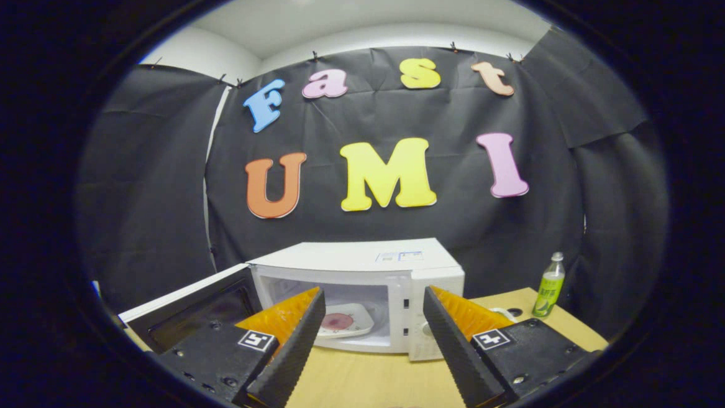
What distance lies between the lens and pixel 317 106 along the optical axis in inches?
32.52

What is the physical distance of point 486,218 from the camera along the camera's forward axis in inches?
25.94

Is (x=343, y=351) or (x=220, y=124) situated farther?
(x=220, y=124)

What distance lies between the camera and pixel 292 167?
0.81m

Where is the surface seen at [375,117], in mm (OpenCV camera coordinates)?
(55, -423, 785)

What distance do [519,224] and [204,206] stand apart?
1.51m

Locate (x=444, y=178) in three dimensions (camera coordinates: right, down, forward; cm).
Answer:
(31.8, -11.6, 72.2)

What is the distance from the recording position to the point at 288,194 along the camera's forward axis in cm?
80.4

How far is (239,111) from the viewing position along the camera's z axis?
0.88 metres

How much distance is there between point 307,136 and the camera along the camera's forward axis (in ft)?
2.69

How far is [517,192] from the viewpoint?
62.5cm

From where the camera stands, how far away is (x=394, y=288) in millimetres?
313

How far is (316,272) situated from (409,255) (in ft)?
0.67

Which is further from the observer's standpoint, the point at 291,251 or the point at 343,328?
the point at 291,251

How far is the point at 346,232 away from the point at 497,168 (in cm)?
68.4

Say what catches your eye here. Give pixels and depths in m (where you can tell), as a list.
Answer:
- microwave oven [364, 290]
- plate [343, 323]: 0.422 m
- green bottle [549, 287]
- bench [352, 389]

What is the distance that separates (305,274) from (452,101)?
944 millimetres

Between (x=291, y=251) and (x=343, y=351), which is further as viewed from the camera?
(x=291, y=251)
